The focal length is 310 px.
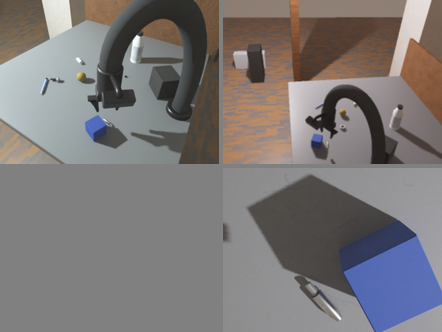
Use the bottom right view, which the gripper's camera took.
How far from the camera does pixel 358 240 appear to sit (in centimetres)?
22.0

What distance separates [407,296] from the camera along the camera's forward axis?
7.28 inches

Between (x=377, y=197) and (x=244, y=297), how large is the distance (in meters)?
0.124

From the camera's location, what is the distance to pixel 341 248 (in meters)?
0.224

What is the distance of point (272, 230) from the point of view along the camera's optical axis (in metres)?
0.221

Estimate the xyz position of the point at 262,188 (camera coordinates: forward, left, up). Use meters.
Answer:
(0.213, 0.048, 0.042)

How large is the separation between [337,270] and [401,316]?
6.2 centimetres

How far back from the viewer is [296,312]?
9.43 inches

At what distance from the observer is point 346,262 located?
0.190m

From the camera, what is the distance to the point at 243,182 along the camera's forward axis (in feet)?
0.696

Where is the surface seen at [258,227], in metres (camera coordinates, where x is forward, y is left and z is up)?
(0.221, 0.052, 0.016)

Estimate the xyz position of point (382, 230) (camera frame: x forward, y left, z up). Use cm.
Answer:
(21.6, -3.5, 1.4)

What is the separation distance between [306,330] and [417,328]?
89mm

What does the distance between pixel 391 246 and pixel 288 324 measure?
113mm

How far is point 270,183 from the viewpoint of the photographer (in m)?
0.212

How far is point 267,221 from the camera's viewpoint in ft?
0.721
